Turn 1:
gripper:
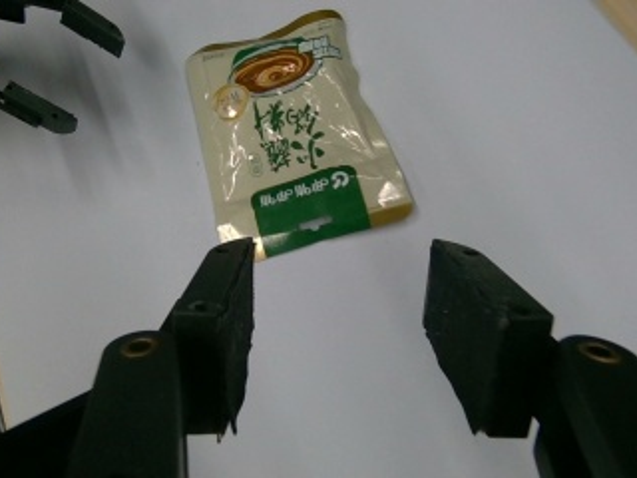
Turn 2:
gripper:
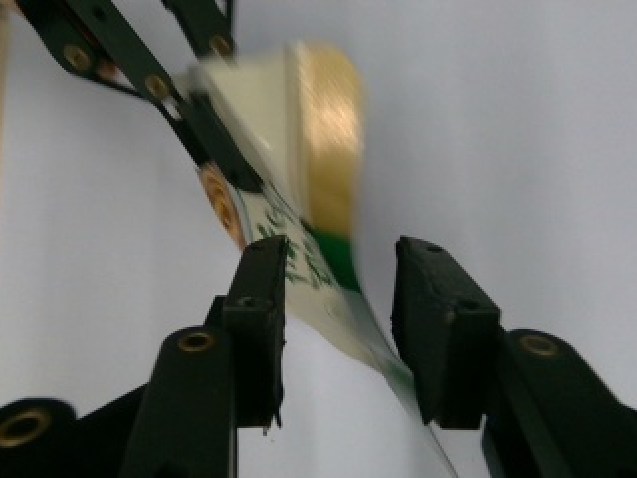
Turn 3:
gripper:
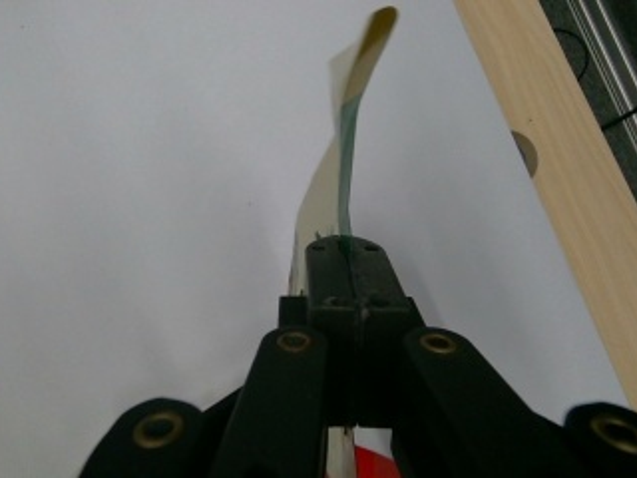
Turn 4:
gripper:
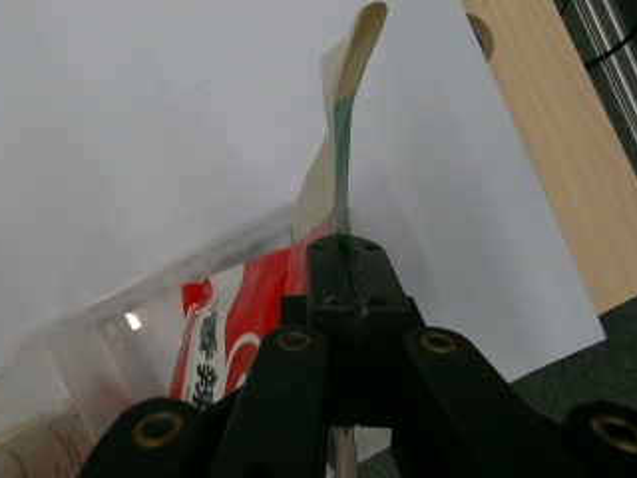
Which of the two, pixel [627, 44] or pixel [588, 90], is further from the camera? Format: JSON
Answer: {"result": "pixel [627, 44]"}
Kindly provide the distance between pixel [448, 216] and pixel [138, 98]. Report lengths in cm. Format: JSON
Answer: {"result_cm": 25.1}
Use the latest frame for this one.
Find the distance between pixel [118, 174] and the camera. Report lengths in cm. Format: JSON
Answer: {"result_cm": 31.4}
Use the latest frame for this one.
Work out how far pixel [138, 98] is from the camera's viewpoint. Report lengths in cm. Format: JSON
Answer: {"result_cm": 31.7}
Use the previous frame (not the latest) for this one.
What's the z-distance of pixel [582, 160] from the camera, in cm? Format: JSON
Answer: {"result_cm": 38.1}
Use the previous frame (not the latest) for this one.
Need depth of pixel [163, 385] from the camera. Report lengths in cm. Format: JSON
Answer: {"result_cm": 31.9}
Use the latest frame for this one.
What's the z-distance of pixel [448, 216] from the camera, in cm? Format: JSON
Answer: {"result_cm": 33.8}
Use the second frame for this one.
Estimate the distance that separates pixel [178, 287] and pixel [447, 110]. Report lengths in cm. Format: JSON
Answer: {"result_cm": 19.3}
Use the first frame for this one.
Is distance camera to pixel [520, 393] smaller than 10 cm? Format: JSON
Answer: {"result": true}
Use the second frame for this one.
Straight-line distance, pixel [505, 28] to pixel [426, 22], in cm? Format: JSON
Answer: {"result_cm": 4.9}
